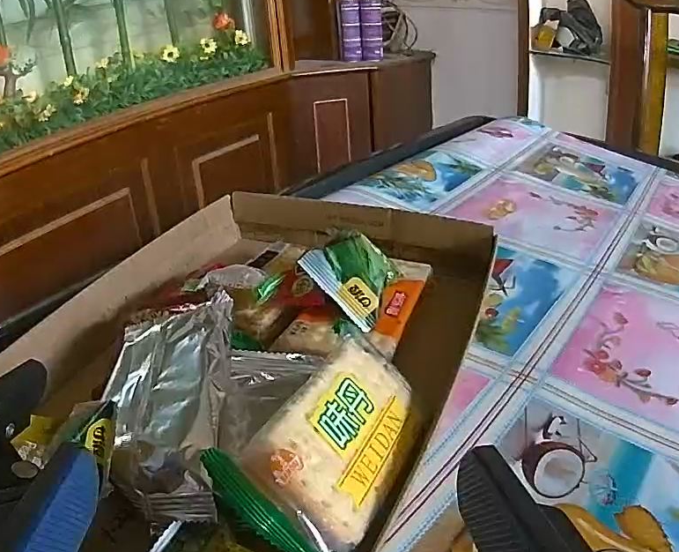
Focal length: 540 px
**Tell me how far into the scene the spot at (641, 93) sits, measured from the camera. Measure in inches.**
The depth is 39.2 in.

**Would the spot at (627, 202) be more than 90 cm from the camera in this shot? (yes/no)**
no

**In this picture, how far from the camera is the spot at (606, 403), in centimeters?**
Depth: 25.1 cm.

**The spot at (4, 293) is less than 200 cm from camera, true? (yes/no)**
yes

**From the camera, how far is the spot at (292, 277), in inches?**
11.7 in.

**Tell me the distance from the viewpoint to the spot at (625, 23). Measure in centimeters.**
The depth is 124.6 cm.

